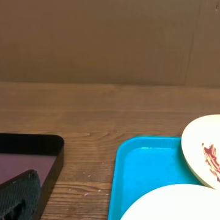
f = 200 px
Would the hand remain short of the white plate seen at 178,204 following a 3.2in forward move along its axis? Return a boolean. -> true
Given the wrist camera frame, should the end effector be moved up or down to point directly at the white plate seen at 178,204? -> I'd say down.
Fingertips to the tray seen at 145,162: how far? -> About 9.6in straight-line.
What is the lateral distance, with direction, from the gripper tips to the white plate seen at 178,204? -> About 2.2in to the right.
